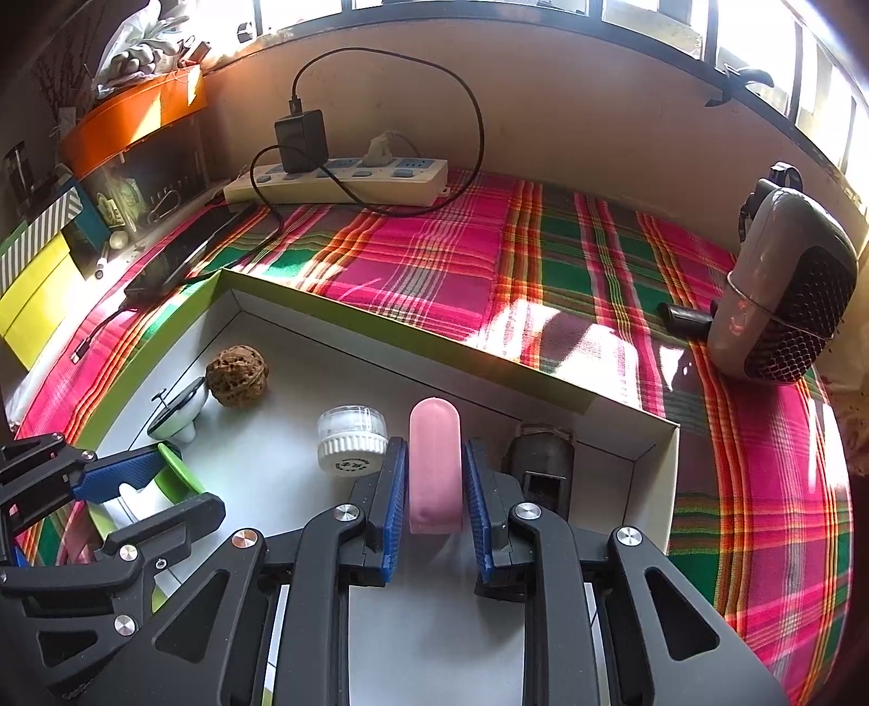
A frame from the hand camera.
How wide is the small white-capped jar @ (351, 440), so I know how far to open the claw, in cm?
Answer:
2.5 centimeters, roughly.
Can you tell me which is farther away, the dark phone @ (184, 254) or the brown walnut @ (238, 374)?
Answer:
It would be the dark phone.
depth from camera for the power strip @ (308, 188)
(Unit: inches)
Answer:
It's roughly 11.1 inches from the lens.
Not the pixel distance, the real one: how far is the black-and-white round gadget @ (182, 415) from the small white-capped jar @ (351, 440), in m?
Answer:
Approximately 0.080 meters.
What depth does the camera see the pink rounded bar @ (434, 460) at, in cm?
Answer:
10.8 centimeters, roughly.
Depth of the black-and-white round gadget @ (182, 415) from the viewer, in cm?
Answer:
Somewhere near 11.3 centimeters.
